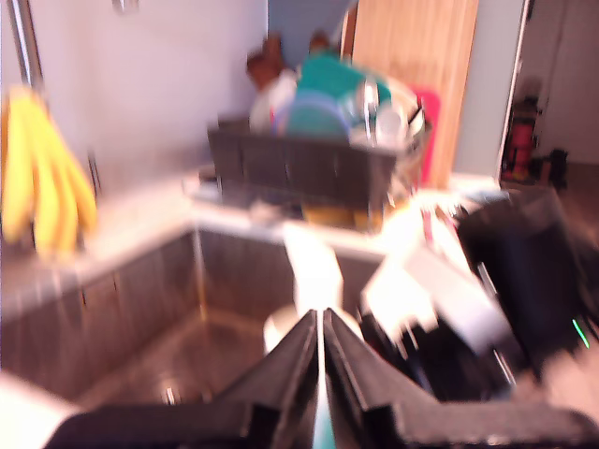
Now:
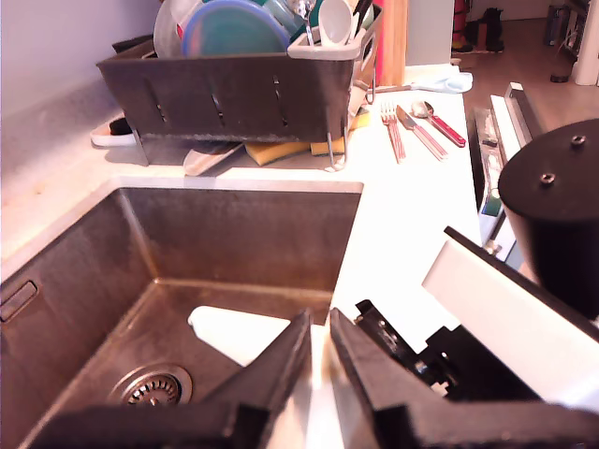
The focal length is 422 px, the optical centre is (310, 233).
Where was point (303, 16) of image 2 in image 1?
[366, 121]
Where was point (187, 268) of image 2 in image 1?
[230, 305]
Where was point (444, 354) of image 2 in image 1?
moved
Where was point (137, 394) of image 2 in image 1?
hidden
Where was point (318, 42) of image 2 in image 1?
[374, 141]
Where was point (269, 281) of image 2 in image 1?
hidden
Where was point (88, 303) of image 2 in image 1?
[146, 312]
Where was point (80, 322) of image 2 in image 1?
[135, 326]
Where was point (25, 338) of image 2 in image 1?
[93, 324]
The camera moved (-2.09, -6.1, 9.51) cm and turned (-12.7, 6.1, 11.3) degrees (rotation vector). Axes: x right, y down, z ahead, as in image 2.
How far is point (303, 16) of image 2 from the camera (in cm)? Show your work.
Match in image 1: (366, 121)
Lens distortion: small
Without the rotation = (366, 121) rotated by (12.7, -6.1, -11.3) degrees = (289, 9)
Disparity in x = 289 - 303 = -14 px
Pixels from centre = 289 - 310 = -21 px
Depth = (focal length · move right - pixels from centre · move ahead) / disparity = (422 · (-2.09) - (-21) · 9.51) / (-14) = (-881.98 - (-199.71)) / (-14) = -682.27 / (-14) = 48.7 cm
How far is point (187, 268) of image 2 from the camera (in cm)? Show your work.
Match in image 1: (230, 305)
Lens distortion: small
Without the rotation = (230, 305) rotated by (12.7, -6.1, -11.3) degrees = (191, 231)
Disparity in y = 231 - 268 = -37 px
Pixels from centre = 231 - 233 = -2 px
Depth = (focal length · move down - pixels from centre · move ahead) / disparity = (422 · (-6.1) - (-2) · 9.51) / (-37) = (-2574.2 - (-19.02)) / (-37) = -2555.18 / (-37) = 69.1 cm
